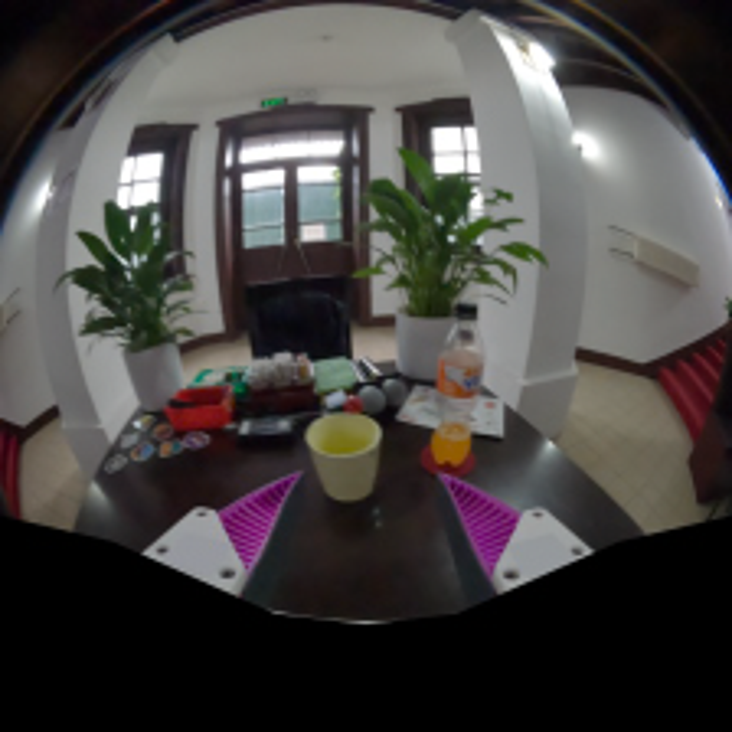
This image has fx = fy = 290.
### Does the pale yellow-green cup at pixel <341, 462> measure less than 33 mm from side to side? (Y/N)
N.

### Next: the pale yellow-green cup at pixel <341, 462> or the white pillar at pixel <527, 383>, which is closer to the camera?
The pale yellow-green cup.

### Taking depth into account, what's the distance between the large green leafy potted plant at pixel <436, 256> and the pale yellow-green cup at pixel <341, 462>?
522 mm.

